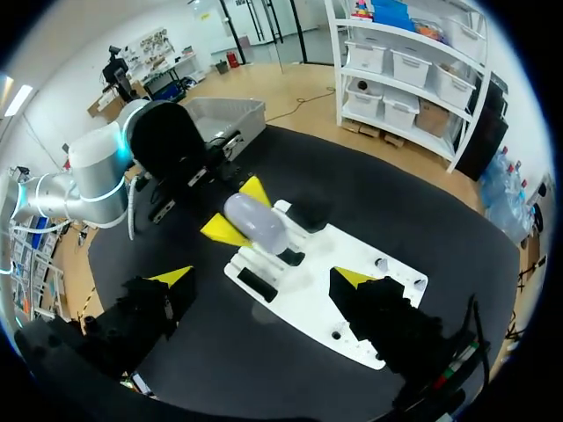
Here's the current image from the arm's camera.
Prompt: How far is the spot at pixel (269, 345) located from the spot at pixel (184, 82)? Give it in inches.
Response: 170.3 inches

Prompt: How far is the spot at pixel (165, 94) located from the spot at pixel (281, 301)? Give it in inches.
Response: 151.9 inches

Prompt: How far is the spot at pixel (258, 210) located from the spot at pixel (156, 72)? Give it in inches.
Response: 167.0 inches

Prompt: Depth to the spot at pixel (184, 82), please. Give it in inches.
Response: 117.3 inches

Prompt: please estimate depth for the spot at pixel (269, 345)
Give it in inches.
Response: 8.2 inches

